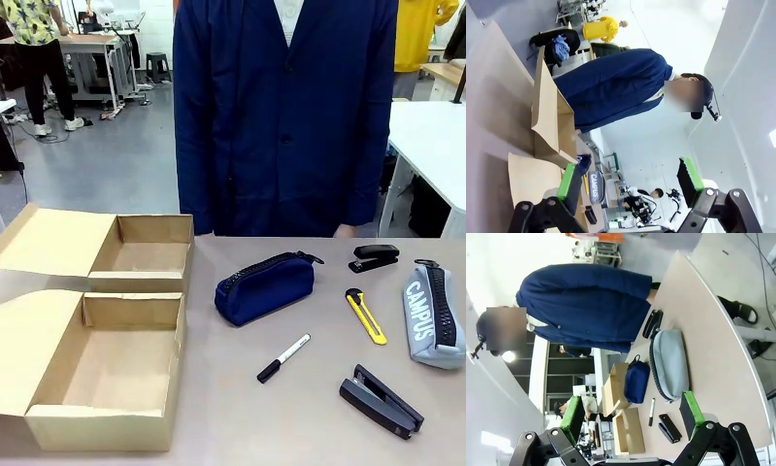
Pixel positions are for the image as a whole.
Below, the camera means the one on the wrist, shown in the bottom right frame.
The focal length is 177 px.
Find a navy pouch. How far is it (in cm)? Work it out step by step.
Pixel: (636, 381)
Endpoints: (625, 376), (647, 381)
Size in pixels = sqrt((647 - 625)^2 + (381 - 376)^2) = 23 px
Actual size ≈ 10.1 cm
Depth = focal length * actual size / size in pixels = 177 * 10.1 / 23 = 77.7 cm
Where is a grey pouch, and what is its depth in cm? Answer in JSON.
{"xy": [670, 363], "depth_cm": 50.4}
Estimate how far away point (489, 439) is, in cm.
187.5
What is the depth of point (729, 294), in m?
1.167
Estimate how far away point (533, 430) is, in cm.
429.1
